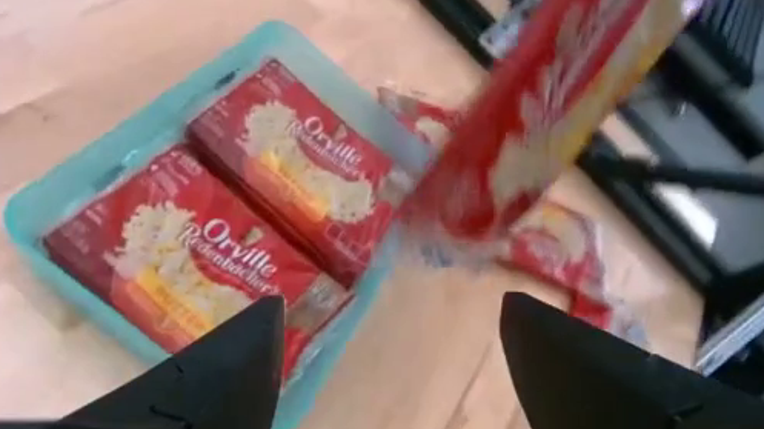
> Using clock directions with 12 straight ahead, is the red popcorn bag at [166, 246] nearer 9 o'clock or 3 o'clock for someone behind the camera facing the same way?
9 o'clock.
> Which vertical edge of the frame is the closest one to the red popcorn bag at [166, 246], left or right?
Left.
